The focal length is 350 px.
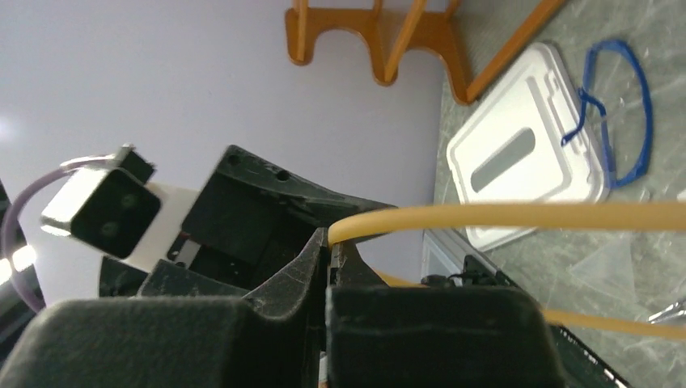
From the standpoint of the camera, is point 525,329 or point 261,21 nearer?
point 525,329

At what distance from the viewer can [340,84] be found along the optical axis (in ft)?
2.239

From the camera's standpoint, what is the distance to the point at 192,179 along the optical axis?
683mm

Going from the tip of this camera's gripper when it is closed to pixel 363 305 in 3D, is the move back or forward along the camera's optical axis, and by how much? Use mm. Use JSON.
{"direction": "back", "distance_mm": 115}

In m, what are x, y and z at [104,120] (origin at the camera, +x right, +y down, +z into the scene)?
(-0.437, -0.129, 0.620)

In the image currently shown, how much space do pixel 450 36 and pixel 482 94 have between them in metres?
0.135

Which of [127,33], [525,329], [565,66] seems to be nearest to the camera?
[525,329]

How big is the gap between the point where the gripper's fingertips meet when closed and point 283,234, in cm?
8.1

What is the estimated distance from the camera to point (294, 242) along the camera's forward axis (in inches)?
8.81

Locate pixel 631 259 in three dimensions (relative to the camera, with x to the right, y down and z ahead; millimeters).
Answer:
(284, 67, 350)

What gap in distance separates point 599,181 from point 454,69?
1.041ft

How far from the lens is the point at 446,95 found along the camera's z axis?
0.696m

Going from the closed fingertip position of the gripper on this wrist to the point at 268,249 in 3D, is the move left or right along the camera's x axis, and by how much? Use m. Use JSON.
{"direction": "left", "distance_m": 0.044}

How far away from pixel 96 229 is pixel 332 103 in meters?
0.552

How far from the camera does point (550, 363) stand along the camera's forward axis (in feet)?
0.102

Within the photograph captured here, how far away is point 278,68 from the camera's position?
65.2cm

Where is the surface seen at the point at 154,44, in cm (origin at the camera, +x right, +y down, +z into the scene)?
(-33.7, -25.5, 60.0)

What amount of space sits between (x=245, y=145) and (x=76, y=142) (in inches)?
11.57

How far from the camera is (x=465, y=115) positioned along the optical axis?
627 millimetres

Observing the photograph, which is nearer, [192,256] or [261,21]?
[192,256]

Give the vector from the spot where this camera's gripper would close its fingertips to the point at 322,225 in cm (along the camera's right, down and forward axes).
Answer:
(-1.1, 0.1, 6.6)

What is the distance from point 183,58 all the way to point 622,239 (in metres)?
0.691

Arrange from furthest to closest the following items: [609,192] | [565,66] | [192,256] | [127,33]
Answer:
[127,33]
[565,66]
[609,192]
[192,256]

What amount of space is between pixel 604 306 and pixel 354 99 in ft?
1.700

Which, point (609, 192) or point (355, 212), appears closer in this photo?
point (355, 212)

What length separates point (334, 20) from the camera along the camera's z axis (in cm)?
58.6

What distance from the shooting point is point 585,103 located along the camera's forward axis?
38.2 centimetres
